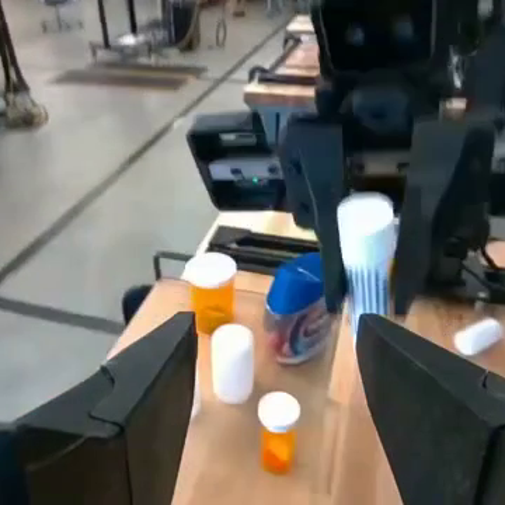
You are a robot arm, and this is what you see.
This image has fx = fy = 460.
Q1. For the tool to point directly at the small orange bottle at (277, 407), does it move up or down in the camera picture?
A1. down

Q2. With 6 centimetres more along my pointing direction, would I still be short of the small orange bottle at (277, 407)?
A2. yes

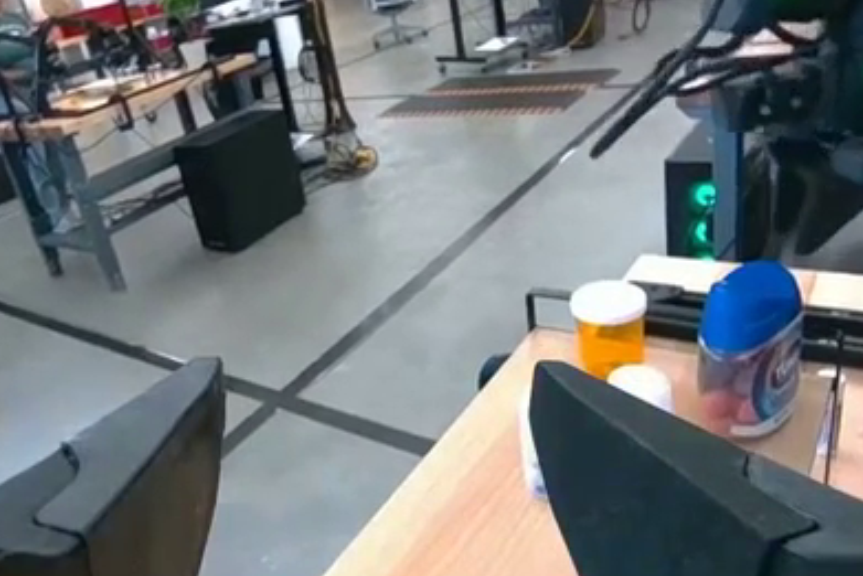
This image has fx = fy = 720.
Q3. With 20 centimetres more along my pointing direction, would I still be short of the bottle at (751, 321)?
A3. yes

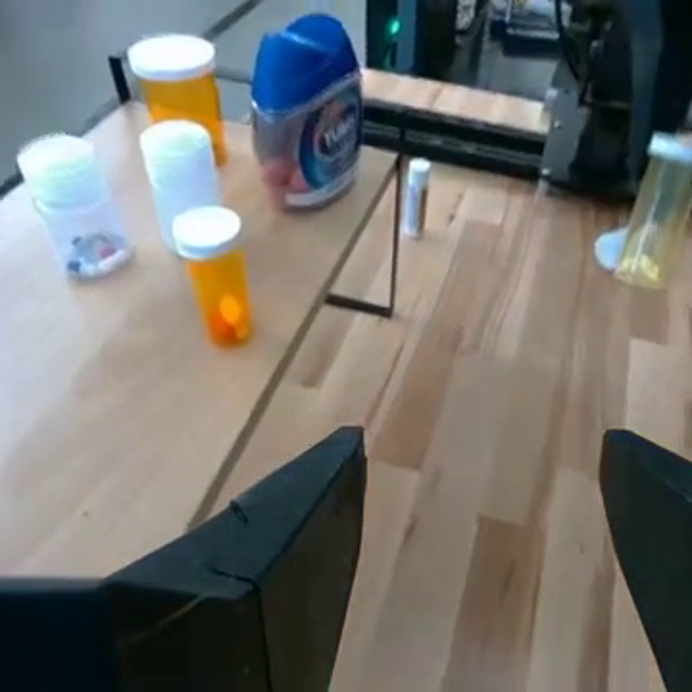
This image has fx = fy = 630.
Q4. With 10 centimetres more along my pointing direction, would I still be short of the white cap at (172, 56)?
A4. yes

